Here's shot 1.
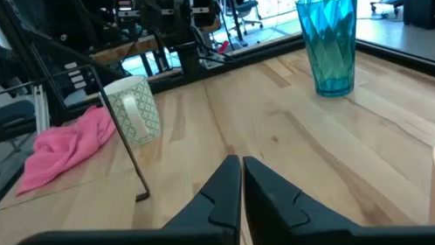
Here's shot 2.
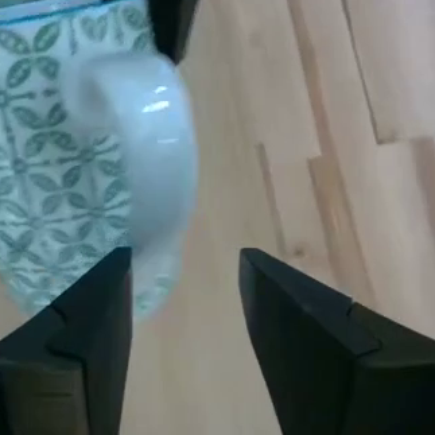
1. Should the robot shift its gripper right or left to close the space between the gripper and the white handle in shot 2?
left
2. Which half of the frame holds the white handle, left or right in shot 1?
left
